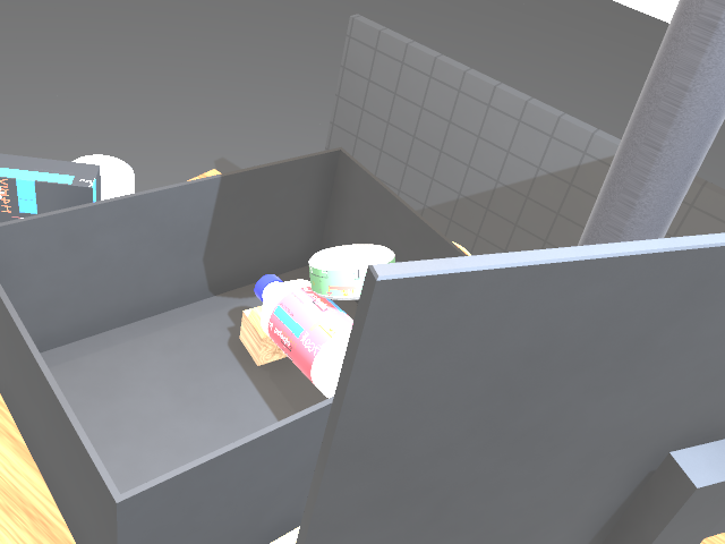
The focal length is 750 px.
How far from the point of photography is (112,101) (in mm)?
2605

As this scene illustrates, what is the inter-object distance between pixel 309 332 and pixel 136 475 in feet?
0.657

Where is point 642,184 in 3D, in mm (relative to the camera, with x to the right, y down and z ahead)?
(186, -58, 495)

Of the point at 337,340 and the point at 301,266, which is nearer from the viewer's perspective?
the point at 337,340

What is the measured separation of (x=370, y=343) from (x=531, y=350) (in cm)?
8.0

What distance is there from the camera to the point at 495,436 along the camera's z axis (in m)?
0.352

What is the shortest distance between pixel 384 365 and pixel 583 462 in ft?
0.594

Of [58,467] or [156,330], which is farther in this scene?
[156,330]

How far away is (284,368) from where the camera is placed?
0.802 m

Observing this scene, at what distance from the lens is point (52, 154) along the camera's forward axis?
7.525 feet

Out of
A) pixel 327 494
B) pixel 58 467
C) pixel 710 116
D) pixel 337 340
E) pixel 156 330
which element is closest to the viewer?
pixel 327 494

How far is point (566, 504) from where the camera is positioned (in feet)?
1.437

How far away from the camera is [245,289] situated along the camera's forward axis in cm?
88.5

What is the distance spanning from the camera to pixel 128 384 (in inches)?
29.31

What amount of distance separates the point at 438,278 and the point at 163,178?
216.9cm

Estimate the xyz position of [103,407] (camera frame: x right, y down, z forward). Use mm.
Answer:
(-249, 130, 718)

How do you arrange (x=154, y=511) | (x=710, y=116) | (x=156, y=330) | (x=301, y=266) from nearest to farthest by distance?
(x=710, y=116) → (x=154, y=511) → (x=156, y=330) → (x=301, y=266)

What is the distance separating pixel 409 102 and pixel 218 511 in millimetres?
788

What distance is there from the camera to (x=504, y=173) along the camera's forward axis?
44.47 inches

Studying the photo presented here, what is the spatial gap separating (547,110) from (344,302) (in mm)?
411

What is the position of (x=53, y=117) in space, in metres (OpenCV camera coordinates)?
(-1.016, -0.509, 2.455)

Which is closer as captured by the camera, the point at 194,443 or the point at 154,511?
the point at 154,511

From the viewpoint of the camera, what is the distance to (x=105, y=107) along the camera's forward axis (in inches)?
101.07
